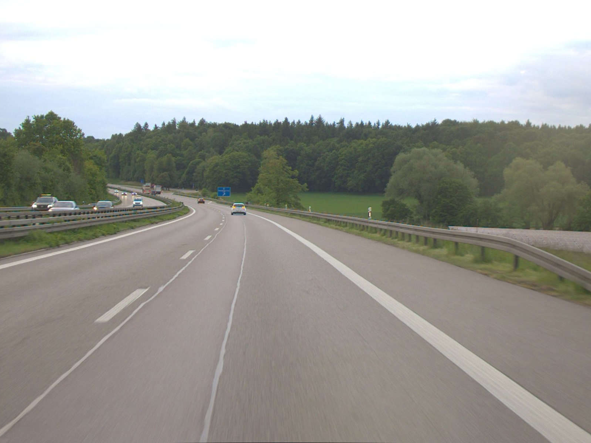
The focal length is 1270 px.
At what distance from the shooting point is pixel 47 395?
9.81 metres

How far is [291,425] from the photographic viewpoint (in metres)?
8.54

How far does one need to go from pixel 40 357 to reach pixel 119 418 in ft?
11.5

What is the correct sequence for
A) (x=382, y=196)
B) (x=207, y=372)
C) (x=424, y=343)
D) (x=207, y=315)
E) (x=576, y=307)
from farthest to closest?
(x=382, y=196), (x=576, y=307), (x=207, y=315), (x=424, y=343), (x=207, y=372)

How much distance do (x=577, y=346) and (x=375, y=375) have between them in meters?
3.29

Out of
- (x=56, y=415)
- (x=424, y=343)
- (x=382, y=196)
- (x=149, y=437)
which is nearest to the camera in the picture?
(x=149, y=437)

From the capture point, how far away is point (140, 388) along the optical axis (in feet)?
33.2

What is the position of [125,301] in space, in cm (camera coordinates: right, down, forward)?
(-252, 118, 1870)

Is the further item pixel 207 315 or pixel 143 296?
pixel 143 296

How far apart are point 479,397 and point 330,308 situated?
808cm

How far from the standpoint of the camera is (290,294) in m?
20.6

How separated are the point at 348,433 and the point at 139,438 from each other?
137 centimetres

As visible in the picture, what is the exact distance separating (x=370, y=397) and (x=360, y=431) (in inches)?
60.5

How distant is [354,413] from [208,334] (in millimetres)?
5358

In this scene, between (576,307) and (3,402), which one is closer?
(3,402)

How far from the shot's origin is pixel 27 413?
358 inches

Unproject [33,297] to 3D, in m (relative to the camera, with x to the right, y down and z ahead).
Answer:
(-3.97, 1.15, 19.13)

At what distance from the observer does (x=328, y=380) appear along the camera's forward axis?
1070 cm

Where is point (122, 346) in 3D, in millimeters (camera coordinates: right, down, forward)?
(-1812, 1300, 13214)

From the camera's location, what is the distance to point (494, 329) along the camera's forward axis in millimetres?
15063

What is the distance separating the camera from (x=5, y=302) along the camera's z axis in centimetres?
1848

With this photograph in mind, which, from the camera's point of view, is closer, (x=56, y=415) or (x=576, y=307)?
(x=56, y=415)

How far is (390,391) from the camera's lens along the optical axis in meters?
10.1
